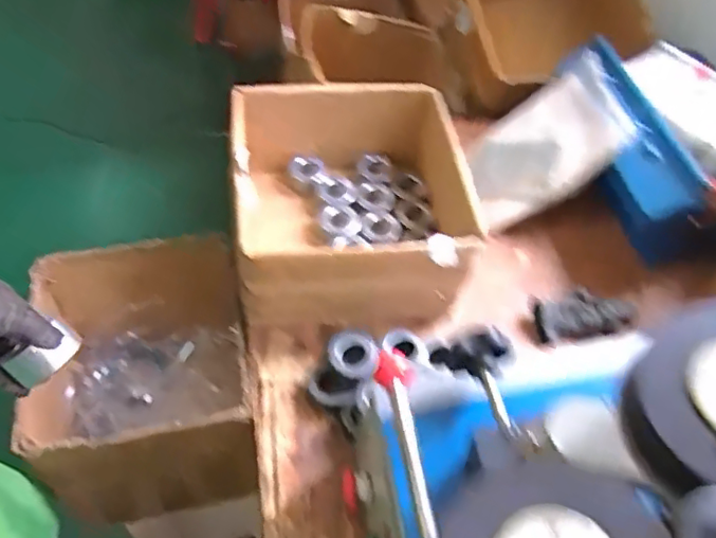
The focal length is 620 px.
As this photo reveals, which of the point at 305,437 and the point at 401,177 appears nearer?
the point at 305,437

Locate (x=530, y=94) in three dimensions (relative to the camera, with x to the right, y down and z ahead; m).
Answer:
(0.308, -0.311, 1.113)

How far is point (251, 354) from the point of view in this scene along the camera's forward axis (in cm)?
85.8

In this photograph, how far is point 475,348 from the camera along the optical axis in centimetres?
59.4

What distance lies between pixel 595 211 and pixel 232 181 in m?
0.581

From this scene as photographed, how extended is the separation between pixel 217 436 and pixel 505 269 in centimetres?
49.8

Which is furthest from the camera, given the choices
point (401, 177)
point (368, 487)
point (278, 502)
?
point (401, 177)

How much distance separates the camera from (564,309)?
0.924 m

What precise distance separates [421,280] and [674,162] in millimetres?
419

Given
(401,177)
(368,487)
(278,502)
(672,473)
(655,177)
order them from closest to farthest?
(672,473) < (368,487) < (278,502) < (655,177) < (401,177)

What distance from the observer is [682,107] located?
996 millimetres

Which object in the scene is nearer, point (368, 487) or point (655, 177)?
point (368, 487)

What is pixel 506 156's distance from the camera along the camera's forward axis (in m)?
1.063

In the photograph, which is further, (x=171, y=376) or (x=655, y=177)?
(x=171, y=376)

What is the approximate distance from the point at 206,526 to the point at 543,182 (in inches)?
34.08

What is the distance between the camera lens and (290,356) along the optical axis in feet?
2.875

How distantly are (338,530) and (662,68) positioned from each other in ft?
3.000

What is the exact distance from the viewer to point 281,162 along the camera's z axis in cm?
103.9

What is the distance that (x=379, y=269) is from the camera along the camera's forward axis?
79.5cm

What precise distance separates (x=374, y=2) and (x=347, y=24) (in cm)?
37.0

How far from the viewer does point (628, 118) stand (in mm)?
941

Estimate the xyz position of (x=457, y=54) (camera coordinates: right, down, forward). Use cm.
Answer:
(20.1, -43.4, 126.3)

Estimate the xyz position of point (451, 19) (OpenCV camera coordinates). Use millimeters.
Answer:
(191, -511, 1279)
